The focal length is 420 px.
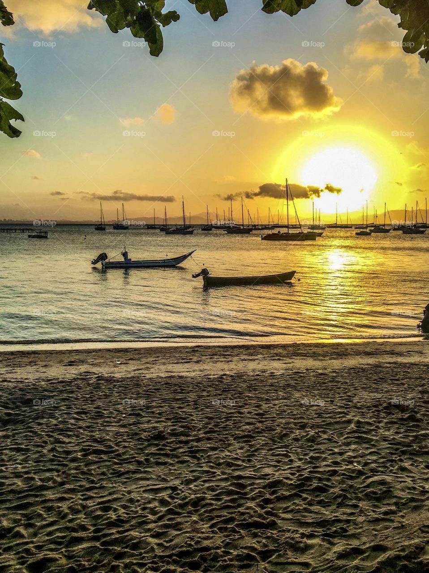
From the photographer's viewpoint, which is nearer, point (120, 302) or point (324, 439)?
point (324, 439)

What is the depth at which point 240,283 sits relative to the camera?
3369 cm

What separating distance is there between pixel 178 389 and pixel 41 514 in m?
4.90

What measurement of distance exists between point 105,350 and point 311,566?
38.8ft

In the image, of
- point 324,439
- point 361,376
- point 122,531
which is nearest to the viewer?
point 122,531

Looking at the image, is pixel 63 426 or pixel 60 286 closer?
pixel 63 426

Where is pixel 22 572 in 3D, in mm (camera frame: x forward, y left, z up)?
(3553, 1610, -2393)

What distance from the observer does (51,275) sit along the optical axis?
43875 mm

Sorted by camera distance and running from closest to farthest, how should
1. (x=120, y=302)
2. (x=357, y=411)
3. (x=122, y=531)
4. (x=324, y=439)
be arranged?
(x=122, y=531)
(x=324, y=439)
(x=357, y=411)
(x=120, y=302)

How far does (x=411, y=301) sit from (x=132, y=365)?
2104cm

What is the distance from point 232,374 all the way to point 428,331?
11.3 m

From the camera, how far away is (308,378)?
33.2 feet

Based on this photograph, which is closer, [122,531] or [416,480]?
[122,531]

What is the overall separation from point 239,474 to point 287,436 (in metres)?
1.41

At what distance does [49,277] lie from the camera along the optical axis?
41.8 m

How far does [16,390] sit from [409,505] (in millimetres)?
7731

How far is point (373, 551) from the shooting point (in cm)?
370

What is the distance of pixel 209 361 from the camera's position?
12656 mm

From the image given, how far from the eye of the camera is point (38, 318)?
21.6m

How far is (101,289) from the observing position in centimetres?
3350

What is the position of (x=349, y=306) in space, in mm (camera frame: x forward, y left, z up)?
(26031, -8307, -1222)

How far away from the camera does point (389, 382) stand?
9555 millimetres

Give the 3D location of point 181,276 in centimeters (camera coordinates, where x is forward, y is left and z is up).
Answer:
(4231, 328, 100)
